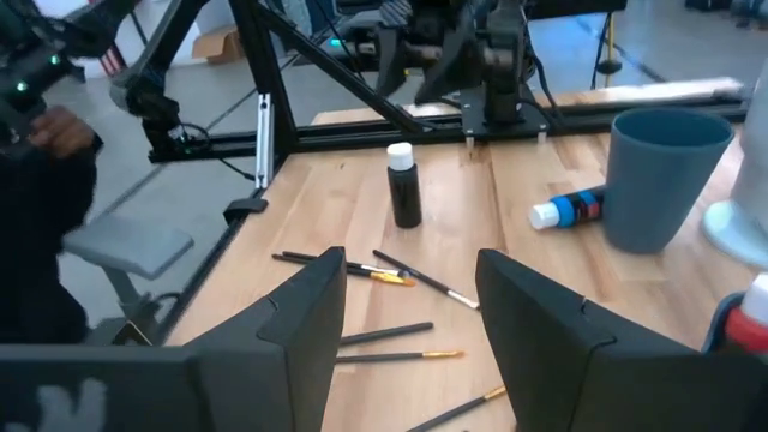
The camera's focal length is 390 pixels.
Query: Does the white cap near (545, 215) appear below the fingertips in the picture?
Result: No.
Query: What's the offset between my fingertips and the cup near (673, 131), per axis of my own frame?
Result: The move is 0.253 metres to the right, 0.007 metres up and 0.257 metres forward.
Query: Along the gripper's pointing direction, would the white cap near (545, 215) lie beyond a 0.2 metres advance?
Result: yes
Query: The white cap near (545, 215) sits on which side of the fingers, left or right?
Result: For the white cap near (545, 215), it's right.
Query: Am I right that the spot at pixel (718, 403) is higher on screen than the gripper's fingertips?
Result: No.
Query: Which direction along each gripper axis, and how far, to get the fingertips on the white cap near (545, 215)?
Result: The hand-frame displacement from the fingertips to the white cap near (545, 215) is 0.163 metres to the right, 0.086 metres down and 0.290 metres forward.
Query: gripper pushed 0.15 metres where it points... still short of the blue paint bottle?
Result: yes
